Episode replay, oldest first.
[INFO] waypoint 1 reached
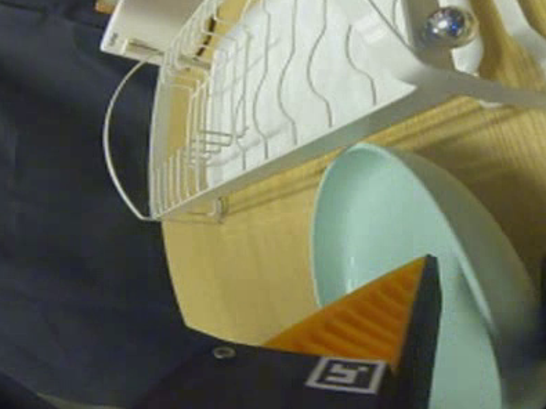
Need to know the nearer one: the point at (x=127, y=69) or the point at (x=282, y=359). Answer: the point at (x=282, y=359)
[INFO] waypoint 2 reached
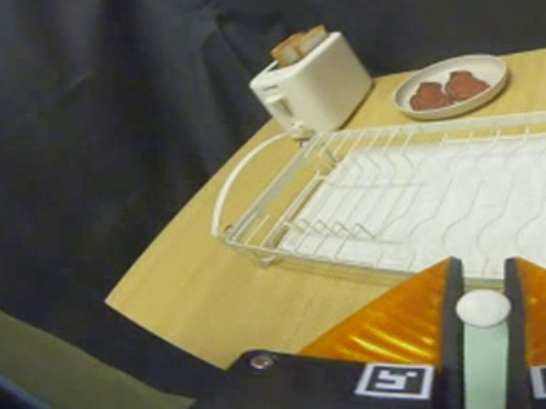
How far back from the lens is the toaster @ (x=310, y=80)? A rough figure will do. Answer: approximately 70cm
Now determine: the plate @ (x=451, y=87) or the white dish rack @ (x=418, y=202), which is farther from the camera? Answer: the plate
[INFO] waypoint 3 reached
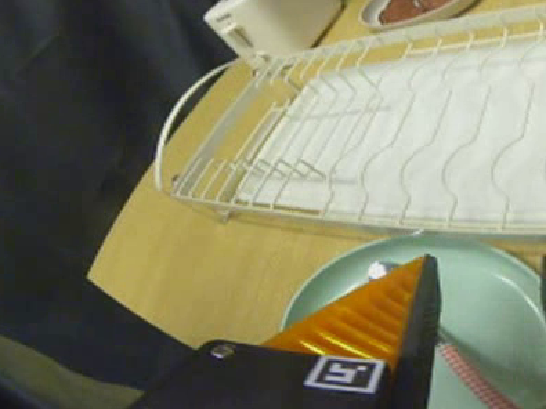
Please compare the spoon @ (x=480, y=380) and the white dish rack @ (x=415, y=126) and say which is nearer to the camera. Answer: the spoon
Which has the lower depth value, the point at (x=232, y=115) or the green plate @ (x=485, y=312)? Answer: the green plate @ (x=485, y=312)
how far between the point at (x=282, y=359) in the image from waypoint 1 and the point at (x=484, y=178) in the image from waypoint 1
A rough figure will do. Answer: approximately 16cm
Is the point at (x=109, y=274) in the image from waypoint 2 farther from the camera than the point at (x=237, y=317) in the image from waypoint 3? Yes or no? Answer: yes
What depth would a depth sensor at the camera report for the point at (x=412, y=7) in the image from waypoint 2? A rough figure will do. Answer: approximately 74cm
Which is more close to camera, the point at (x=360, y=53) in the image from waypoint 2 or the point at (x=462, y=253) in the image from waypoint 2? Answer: the point at (x=462, y=253) in the image from waypoint 2
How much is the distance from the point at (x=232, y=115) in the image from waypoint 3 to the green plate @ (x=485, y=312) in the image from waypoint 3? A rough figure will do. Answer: approximately 37cm
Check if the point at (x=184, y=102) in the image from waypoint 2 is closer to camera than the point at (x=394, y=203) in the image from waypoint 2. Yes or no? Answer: no
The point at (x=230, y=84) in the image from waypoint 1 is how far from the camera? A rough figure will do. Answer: approximately 50cm
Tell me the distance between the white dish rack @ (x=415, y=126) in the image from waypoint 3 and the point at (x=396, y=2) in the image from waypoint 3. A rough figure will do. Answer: approximately 31cm
